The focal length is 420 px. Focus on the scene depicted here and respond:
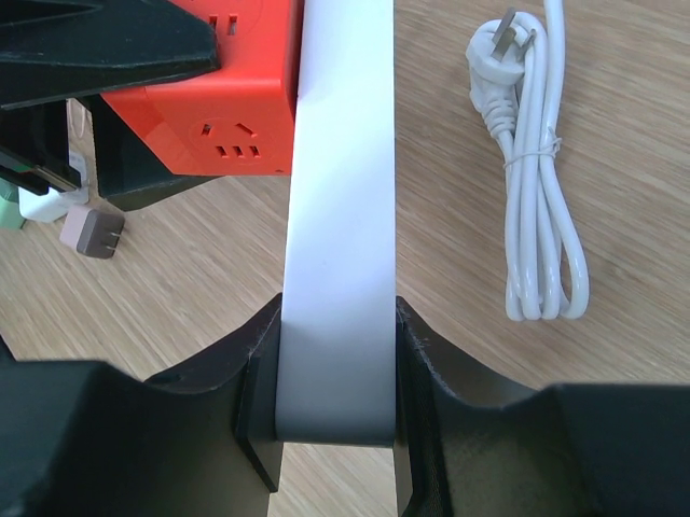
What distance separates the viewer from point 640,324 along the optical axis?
0.214m

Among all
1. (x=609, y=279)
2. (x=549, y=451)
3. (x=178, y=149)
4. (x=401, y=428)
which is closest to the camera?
(x=549, y=451)

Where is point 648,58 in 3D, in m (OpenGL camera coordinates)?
(0.166, 0.110, -0.230)

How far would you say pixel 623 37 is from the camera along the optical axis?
23.7 centimetres

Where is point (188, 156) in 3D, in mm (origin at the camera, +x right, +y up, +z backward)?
(-60, 38, -158)

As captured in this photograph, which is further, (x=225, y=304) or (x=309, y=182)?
(x=225, y=304)

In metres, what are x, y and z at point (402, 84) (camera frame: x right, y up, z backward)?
(0.039, 0.119, -0.289)

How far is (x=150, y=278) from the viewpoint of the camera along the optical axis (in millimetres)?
360

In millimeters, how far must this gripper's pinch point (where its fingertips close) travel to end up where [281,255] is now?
167

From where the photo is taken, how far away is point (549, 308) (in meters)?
0.209

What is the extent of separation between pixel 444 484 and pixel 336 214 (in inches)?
3.00

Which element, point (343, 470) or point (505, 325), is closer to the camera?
point (505, 325)

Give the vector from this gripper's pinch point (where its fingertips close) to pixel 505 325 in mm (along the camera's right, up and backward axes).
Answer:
(93, -21, -91)

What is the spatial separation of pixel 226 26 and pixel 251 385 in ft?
0.364

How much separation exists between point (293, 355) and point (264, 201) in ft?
0.783

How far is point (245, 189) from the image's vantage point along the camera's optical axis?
33.2 cm

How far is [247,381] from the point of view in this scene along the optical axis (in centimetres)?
7.4

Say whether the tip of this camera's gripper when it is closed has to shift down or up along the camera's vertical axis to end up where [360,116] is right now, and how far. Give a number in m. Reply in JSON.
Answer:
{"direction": "up", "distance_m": 0.061}

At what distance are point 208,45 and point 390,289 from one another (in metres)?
0.087

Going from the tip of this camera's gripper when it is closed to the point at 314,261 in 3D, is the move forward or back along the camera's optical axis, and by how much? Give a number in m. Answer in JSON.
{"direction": "back", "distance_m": 0.033}

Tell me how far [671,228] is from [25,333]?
0.540 meters

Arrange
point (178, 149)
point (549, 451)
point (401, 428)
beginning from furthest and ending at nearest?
point (178, 149)
point (401, 428)
point (549, 451)

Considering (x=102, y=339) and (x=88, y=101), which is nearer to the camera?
(x=88, y=101)

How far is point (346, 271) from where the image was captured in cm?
11.5

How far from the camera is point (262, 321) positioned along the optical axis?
0.365 feet

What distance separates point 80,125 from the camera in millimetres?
433

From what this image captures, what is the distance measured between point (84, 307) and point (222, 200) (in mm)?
178
